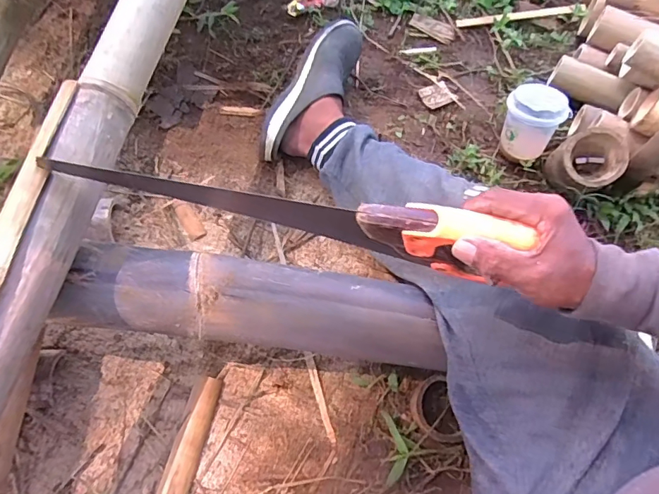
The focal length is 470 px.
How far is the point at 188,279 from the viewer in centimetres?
50.9

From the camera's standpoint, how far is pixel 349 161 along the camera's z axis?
654 mm

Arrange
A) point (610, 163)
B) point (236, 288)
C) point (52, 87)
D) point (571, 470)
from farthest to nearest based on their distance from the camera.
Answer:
point (52, 87)
point (610, 163)
point (236, 288)
point (571, 470)

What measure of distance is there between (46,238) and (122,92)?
172 mm

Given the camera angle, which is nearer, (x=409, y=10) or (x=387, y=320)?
(x=387, y=320)

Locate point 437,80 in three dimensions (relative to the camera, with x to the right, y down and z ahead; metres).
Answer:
(0.193, -0.299, 0.840)

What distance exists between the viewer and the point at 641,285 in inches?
13.39

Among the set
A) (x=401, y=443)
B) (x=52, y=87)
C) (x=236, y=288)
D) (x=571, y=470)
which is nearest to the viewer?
(x=571, y=470)

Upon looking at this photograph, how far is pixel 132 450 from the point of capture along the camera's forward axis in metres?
0.587

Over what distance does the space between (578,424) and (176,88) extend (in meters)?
0.776

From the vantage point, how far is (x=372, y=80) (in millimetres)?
857

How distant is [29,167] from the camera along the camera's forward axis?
1.473ft

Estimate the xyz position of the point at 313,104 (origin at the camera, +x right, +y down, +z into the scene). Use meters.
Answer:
(-0.024, -0.218, 0.717)

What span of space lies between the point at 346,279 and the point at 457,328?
0.447ft

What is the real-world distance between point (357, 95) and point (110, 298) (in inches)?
21.47

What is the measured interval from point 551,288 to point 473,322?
6.00 inches

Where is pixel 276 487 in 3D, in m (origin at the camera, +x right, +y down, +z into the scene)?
(-0.065, 0.294, 0.574)

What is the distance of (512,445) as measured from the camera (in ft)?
1.381

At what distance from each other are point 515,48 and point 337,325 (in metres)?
0.655

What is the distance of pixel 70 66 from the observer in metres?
0.851

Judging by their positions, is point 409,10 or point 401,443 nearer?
point 401,443

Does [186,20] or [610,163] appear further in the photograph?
[186,20]

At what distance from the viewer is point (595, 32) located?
2.563ft
